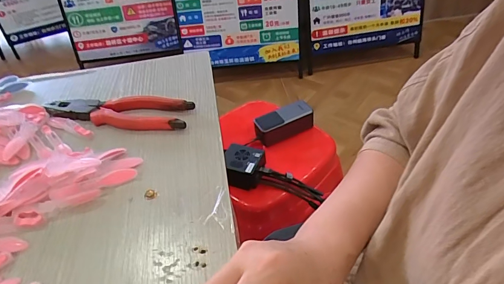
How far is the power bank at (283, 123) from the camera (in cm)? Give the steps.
Opposite edges: (255, 134), (313, 110)
Real size across the line of sight ≈ 13.5 cm
Size in the image = √((313 − 255)² + (134 − 110)²) = 63 px
Focal length ≈ 350 px
Depth = focal length × real size ÷ size in the image = 350 × 13.5 ÷ 63 = 75.0 cm
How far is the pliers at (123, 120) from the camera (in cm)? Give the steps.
Opposite edges: (44, 107), (195, 107)
Real size across the line of sight ≈ 18.1 cm
Size in the image = 195 − 44 = 151 px
Depth = focal length × real size ÷ size in the image = 350 × 18.1 ÷ 151 = 42.0 cm
